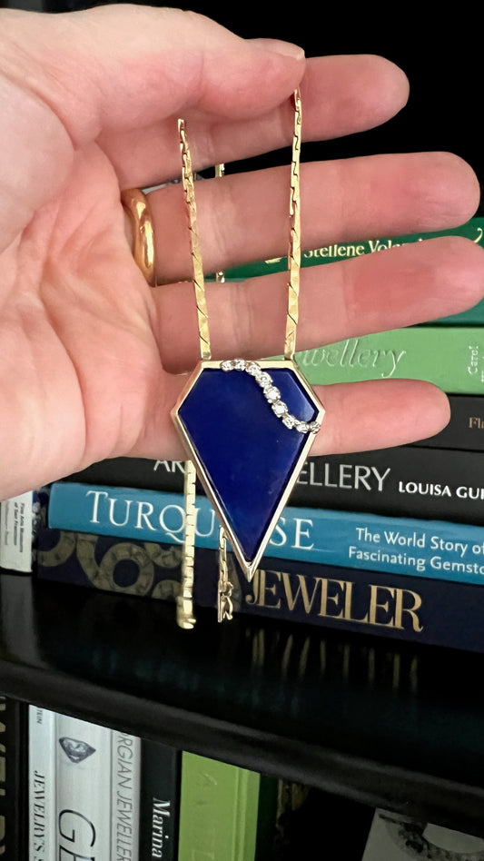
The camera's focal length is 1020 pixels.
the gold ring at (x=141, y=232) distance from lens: 21.9 centimetres
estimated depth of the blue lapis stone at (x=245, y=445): 20.3 centimetres
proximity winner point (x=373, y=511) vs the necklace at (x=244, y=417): The necklace at (x=244, y=417)
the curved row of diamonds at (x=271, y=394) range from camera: 20.2 centimetres
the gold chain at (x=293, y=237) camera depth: 20.7 centimetres
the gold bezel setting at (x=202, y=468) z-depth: 20.6 centimetres
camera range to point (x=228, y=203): 21.9 centimetres
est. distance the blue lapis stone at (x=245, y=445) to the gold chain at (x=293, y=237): 4.3 centimetres
